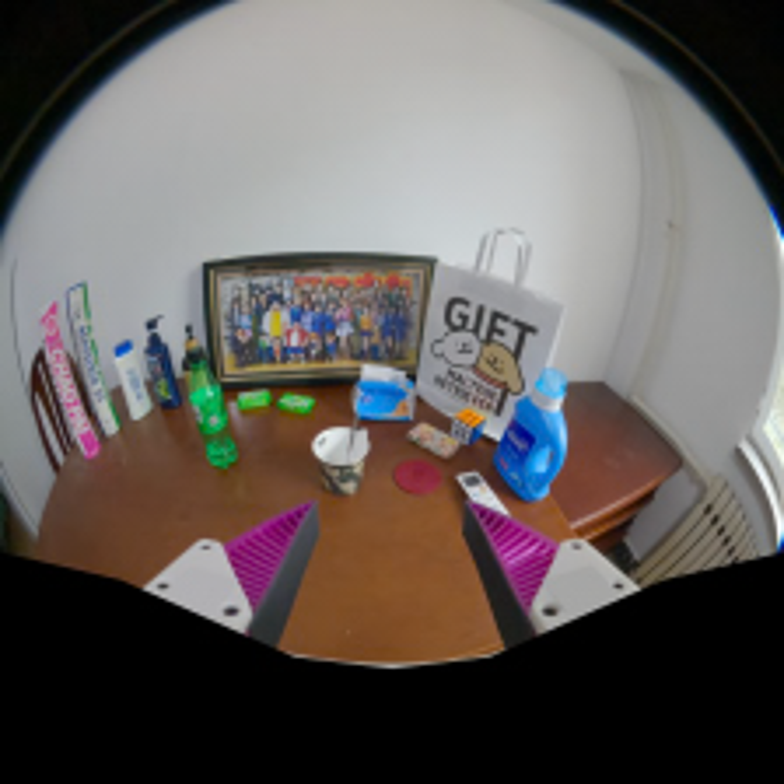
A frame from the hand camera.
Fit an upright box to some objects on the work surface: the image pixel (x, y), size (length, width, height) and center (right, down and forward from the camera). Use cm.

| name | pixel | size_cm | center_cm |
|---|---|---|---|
| paper cup | [341, 456] | [9.6, 9.3, 9.2] | [-9.3, 12.8, 52.5] |

